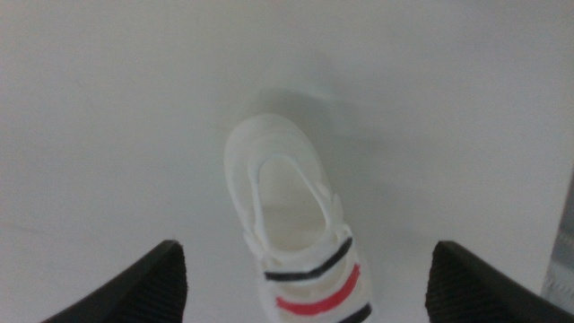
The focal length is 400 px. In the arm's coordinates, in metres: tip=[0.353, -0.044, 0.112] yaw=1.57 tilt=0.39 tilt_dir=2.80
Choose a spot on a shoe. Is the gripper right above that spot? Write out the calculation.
Shoe: at (314, 281)
Going straight down, the gripper lands at: (277, 231)
Offset right in the image ≈ 0.014 m
Offset up in the image ≈ -0.019 m
Image right, in the arm's axes = (cos(yaw), sin(yaw)) = (cos(1.57), sin(1.57)) = (0.001, 1.000)
Image up, in the arm's axes = (-sin(yaw), cos(yaw)) = (-1.000, 0.001)
Move = offset right × image right + offset up × image up = 0.014 × (0.001, 1.000) + (-0.019) × (-1.000, 0.001) = (0.019, 0.014) m
New position = tip + move = (0.353, -0.044) + (0.019, 0.014) = (0.372, -0.030) m
Distance to move = √(0.019² + 0.014²) = 0.024 m
Lined up (within 0.02 m)? 0.024 ≥ 0.02, so no
